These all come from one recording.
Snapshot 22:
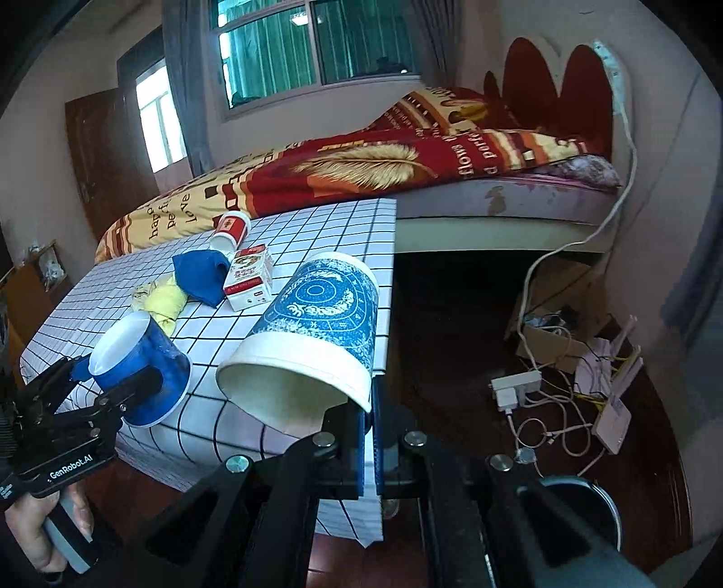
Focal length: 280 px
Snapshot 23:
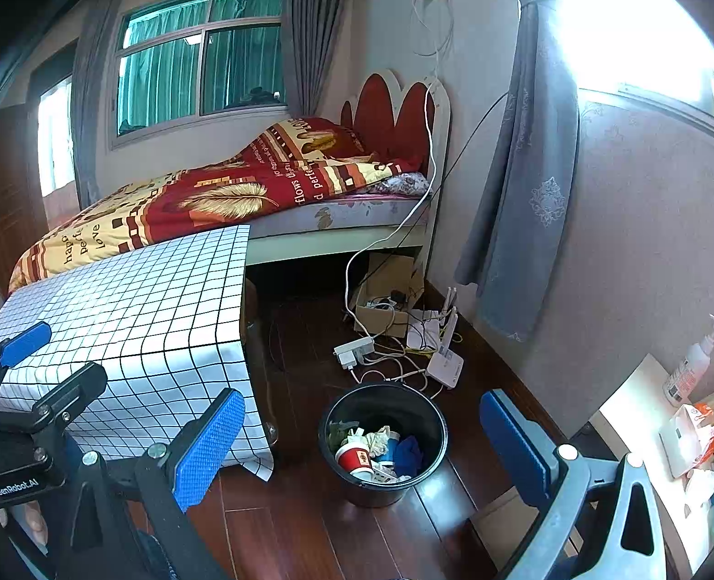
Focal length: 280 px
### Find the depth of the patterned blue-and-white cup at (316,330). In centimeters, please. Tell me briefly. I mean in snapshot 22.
I'd estimate 10 centimetres.

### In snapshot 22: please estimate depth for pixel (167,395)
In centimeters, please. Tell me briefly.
I'd say 15 centimetres.

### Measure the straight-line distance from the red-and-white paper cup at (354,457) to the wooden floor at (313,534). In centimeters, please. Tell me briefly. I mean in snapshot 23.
It's about 24 centimetres.

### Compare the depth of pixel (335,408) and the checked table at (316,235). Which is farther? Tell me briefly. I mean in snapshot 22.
The checked table at (316,235), by depth.

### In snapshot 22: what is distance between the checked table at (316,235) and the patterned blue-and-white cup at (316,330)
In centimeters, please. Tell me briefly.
That's roughly 38 centimetres.

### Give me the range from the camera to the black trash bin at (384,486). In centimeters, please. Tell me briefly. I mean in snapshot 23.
Around 36 centimetres.

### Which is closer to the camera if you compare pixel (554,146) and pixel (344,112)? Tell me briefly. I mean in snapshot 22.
The closer one is pixel (554,146).

